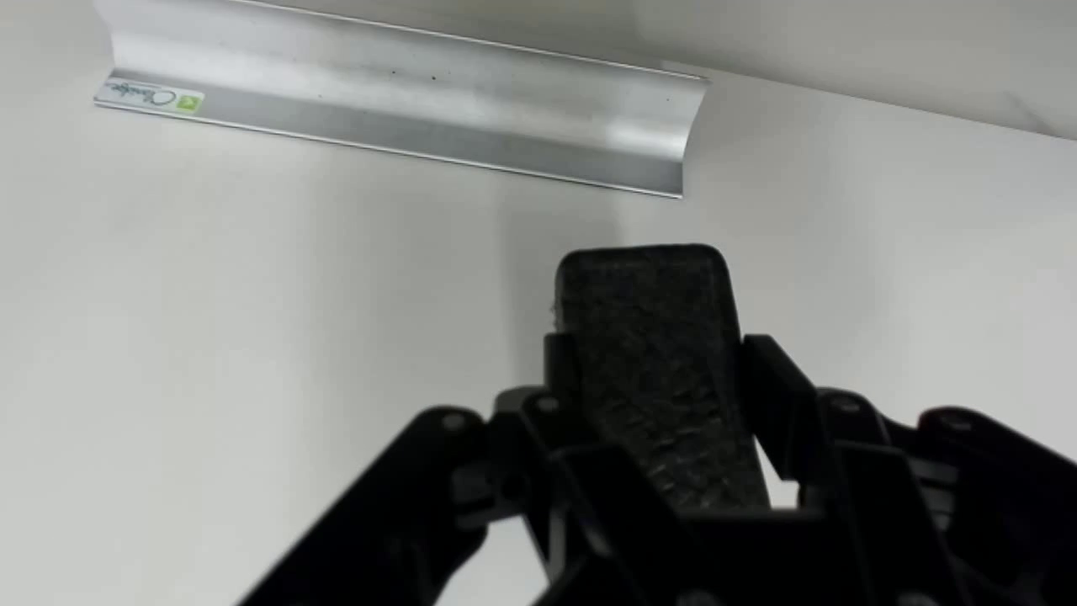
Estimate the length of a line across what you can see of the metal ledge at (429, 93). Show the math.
Actual span ~ 30.1 cm
Endpoints: (112, 42), (687, 135)
Span in pixels = sqrt((687 - 112)**2 + (135 - 42)**2) = 582 px
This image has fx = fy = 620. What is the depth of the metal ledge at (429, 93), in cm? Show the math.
Distance from the camera = focal length * actual span / span in pixels = 620 * 30.1 / 582 = 32.1 cm
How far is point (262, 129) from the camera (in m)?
0.318
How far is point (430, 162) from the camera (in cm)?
32.6
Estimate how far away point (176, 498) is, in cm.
23.2
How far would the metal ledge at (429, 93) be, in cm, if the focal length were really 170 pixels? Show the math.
Distance from the camera = focal length * actual span / span in pixels = 170 * 30.1 / 582 = 8.8 cm
